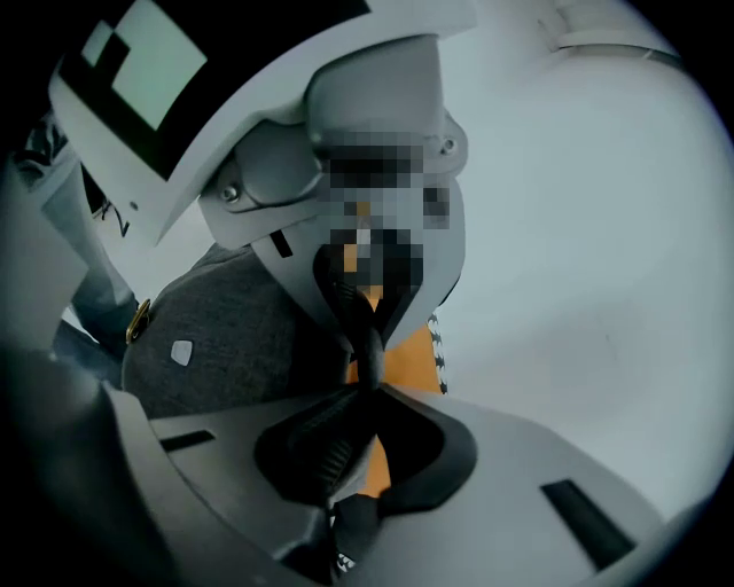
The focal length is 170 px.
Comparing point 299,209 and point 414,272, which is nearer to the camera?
point 299,209

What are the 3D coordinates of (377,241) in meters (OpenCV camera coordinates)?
(0.005, -0.027, 0.087)

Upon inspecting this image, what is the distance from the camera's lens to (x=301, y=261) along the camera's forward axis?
91 mm

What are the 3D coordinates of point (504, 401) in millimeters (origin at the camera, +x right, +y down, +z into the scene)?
(267, 214, 256)

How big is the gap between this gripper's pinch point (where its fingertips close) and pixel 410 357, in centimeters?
24.6

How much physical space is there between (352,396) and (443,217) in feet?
0.317

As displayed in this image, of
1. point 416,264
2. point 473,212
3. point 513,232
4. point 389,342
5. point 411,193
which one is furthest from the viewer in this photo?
point 473,212

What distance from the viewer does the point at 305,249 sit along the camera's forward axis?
0.283 ft

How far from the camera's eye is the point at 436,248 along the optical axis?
0.280 ft

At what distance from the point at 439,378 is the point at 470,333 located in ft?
0.444

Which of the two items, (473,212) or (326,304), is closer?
(326,304)

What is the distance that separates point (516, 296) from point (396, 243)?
1.321 ft

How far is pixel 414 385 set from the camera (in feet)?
0.959

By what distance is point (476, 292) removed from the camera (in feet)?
1.369

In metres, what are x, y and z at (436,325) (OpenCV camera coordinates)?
(0.192, 0.090, 0.468)

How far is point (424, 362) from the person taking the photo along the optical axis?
0.325 meters

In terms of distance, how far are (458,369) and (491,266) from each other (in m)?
0.283

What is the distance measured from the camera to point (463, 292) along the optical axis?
45.0 cm

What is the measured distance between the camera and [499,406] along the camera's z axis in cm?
25.8

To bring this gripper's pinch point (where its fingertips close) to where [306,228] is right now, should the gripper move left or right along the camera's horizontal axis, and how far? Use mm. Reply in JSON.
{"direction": "left", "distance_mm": 23}

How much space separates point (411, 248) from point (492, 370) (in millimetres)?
377

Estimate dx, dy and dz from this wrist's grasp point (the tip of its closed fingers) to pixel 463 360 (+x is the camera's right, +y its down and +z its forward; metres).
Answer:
(0.235, 0.108, 0.262)

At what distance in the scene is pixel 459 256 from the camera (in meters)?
0.087

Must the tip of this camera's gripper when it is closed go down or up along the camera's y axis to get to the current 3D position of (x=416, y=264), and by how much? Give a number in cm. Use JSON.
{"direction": "up", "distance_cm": 6.9}

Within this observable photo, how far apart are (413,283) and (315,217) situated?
63 mm

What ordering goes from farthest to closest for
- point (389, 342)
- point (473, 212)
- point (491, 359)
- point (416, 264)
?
1. point (473, 212)
2. point (491, 359)
3. point (389, 342)
4. point (416, 264)

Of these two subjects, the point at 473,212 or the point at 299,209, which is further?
the point at 473,212
